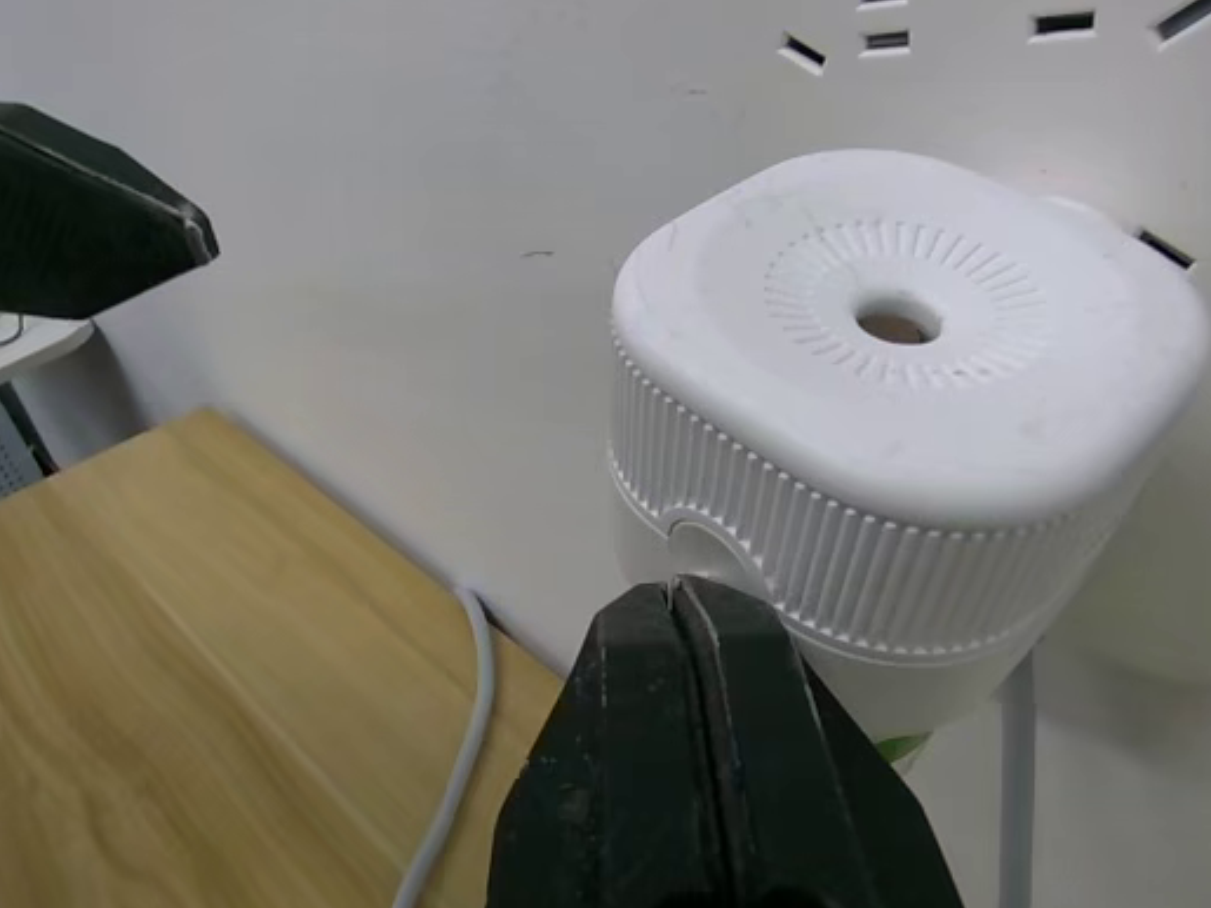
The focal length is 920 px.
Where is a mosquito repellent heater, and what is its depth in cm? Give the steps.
Pixel: (906, 375)
Edge pixels: (637, 250), (1101, 550)
Apparent span = sqrt((1101 - 637)^2 + (550 - 250)^2) = 553 px
True span ≈ 5.8 cm
Distance = focal length * true span / apparent span = 920 * 5.8 / 553 = 9.6 cm
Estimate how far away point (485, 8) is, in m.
0.222
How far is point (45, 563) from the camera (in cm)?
49.0
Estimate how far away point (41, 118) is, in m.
0.122
